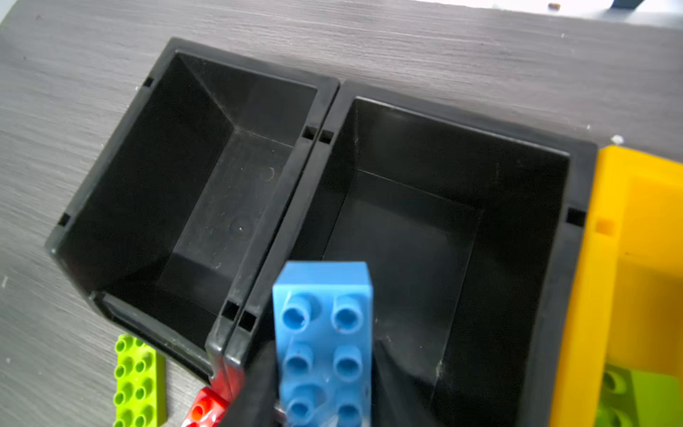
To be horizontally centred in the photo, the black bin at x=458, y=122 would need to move left.
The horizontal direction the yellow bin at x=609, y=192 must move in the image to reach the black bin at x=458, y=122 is left.
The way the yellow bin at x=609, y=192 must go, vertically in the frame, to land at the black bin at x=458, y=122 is up.
